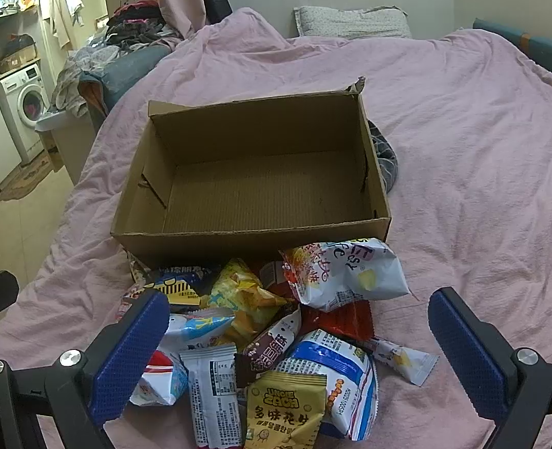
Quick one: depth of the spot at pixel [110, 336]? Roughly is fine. From the lens, the spot at pixel [110, 336] is about 8 centimetres away.
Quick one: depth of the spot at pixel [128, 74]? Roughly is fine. From the lens, the spot at pixel [128, 74] is about 65 centimetres away.
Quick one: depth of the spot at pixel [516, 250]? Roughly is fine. From the lens, the spot at pixel [516, 250] is about 29 centimetres away.
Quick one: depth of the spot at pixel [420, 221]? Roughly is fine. From the lens, the spot at pixel [420, 221] is about 38 centimetres away.
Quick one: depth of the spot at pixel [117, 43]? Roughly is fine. From the lens, the spot at pixel [117, 43] is about 87 centimetres away.
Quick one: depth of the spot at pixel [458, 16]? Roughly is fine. From the lens, the spot at pixel [458, 16] is about 134 centimetres away.
